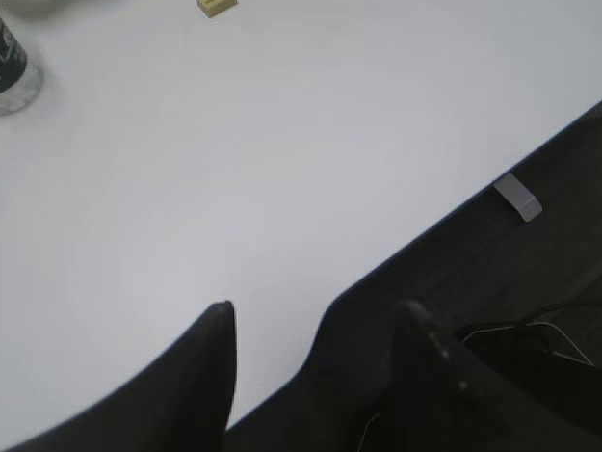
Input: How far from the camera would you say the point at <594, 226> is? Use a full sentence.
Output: The camera is separated from the point at <594, 226> by 42.0 inches.
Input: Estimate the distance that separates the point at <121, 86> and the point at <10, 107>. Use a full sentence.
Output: The 3D distance between the point at <121, 86> and the point at <10, 107> comes to 3.4 inches.
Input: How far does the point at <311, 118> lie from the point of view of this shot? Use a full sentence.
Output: Measured from the camera, the point at <311, 118> is 15.3 inches away.
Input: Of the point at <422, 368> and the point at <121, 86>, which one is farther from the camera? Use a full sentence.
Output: When the point at <121, 86> and the point at <422, 368> are compared by camera distance, the farther is the point at <121, 86>.
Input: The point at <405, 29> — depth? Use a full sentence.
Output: Along the camera's viewing axis, the point at <405, 29> is 16.7 inches out.
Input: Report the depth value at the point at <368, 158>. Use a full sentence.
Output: In this image, the depth of the point at <368, 158> is roughly 14.7 inches.
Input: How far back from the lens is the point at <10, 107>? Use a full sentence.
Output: The range from the camera to the point at <10, 107> is 14.7 inches.
